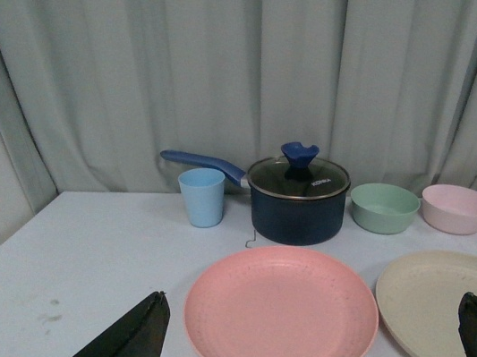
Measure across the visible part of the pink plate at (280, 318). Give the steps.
Real size ≈ 22.2 cm
Edges: (184, 318), (378, 318)
Size in pixels = 378 - 184 = 194 px
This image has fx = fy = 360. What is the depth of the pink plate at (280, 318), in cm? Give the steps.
Depth = focal length * real size / size in pixels = 360 * 22.2 / 194 = 41.2 cm
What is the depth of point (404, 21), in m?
0.516
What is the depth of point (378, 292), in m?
0.437
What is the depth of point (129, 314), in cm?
8.7
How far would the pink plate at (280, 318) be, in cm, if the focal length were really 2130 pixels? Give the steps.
Depth = focal length * real size / size in pixels = 2130 * 22.2 / 194 = 243.7 cm
